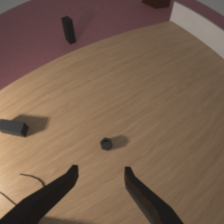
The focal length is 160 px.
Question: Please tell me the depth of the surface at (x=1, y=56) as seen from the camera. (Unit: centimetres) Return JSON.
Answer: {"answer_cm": 171.0}

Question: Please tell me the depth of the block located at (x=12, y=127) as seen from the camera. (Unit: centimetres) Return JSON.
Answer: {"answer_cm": 43.0}

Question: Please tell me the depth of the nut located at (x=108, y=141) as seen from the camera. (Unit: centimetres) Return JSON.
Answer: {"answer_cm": 43.7}

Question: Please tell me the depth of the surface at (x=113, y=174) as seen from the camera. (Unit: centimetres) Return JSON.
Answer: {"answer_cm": 40.0}

